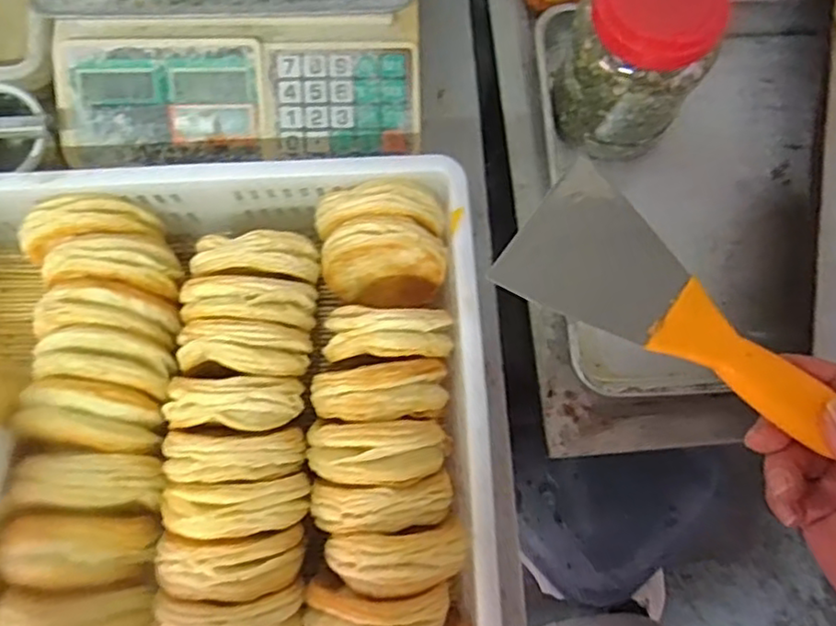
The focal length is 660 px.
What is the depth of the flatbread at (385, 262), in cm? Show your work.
Opposite edges: (321, 261), (448, 261)
Actual size ≈ 10.9 cm
Size in pixels = 448 − 321 = 127 px
Distance from the camera = focal length × actual size / size in pixels = 660 × 10.9 / 127 = 56.6 cm
